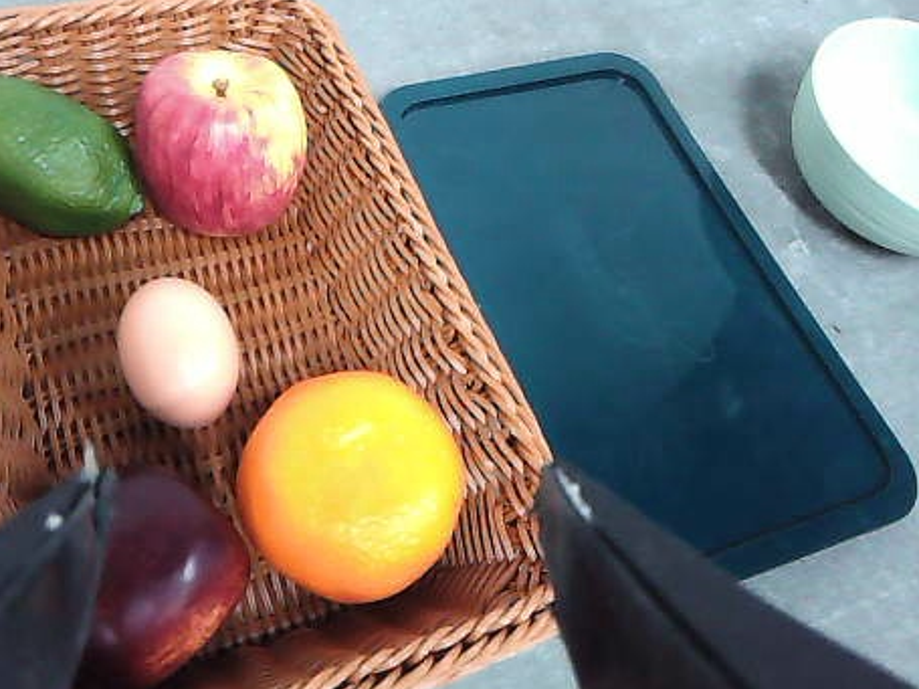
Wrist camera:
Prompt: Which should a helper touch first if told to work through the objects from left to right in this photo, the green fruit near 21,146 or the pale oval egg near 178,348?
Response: The green fruit.

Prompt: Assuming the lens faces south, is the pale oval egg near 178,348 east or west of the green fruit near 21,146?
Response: West.

